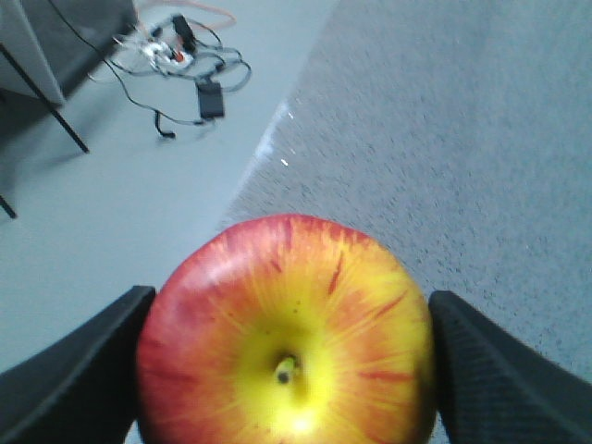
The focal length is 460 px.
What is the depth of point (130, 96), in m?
1.955
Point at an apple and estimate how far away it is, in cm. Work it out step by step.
Location: (287, 335)
Opposite edges: (142, 329), (431, 329)
Span in pixels = 431 - 142 = 289 px
Real span ~ 6.5 cm
Depth = focal length * real span / span in pixels = 460 * 6.5 / 289 = 10.3 cm
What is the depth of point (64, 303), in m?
1.377
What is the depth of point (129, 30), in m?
2.238
